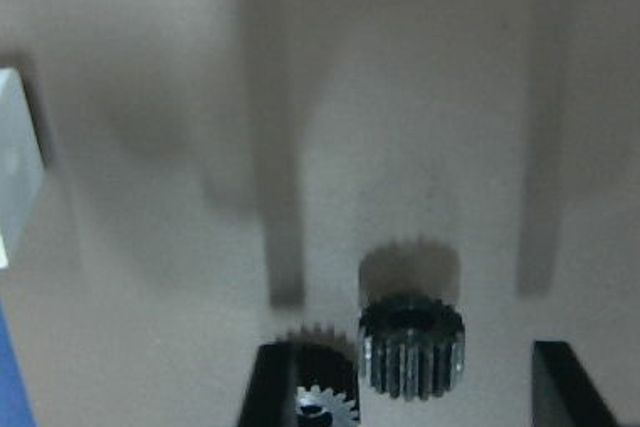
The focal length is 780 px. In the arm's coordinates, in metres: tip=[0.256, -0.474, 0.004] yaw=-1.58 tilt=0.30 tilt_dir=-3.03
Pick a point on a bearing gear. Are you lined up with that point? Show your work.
Bearing gear: at (412, 348)
Spot straight below the gripper: (412, 386)
Error right in the picture ≈ -0.001 m
Error up in the picture ≈ 0.012 m
Picture right, in the arm's axes = (cos(yaw), sin(yaw)) = (cos(-1.58), sin(-1.58)) = (-0.009, -1.000)
Picture up, in the arm's axes = (-sin(yaw), cos(yaw)) = (1.000, -0.009)
Move = error right * picture right + error up * picture up = -0.001 * (-0.009, -1.000) + 0.012 * (1.000, -0.009) = (0.012, 0.001) m
Goal = tip + move = (0.256, -0.474) + (0.012, 0.001) = (0.268, -0.473) m
Length of the move = sqrt(0.012^2 + 0.001^2) = 0.012 m
Lined up (within 0.02 m)? 0.012 < 0.02, so yes
